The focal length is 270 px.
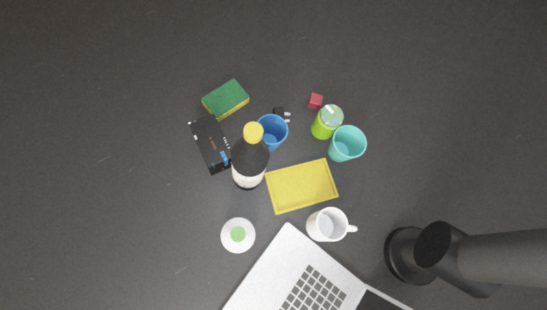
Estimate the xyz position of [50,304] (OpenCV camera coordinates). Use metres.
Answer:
(-0.467, 0.313, 0.564)

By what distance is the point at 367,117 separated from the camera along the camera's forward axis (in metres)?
0.797

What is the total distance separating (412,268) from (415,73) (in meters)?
0.594

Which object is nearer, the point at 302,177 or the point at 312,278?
the point at 312,278

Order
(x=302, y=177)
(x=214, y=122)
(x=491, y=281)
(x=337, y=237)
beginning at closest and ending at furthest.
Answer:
(x=491, y=281) → (x=337, y=237) → (x=214, y=122) → (x=302, y=177)

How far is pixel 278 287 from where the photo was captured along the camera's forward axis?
2.021 ft

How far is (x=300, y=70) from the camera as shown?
81.9 centimetres

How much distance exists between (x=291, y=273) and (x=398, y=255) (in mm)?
262

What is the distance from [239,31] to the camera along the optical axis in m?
0.837

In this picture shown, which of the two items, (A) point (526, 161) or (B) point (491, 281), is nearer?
(B) point (491, 281)

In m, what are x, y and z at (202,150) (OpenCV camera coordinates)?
(-0.164, -0.011, 0.625)

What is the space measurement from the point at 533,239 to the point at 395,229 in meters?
0.337

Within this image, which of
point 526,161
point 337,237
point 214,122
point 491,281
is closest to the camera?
point 491,281

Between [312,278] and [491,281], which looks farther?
[312,278]

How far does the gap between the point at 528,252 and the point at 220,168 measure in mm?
575

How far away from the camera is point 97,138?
2.237 feet

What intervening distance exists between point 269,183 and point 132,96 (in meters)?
0.438

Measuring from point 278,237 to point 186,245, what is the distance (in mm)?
216

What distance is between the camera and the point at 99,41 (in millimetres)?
767

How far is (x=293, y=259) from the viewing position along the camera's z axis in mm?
638

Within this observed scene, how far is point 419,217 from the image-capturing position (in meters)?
0.721

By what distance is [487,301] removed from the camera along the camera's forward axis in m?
0.676

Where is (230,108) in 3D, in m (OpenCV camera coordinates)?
(-0.114, -0.123, 0.718)
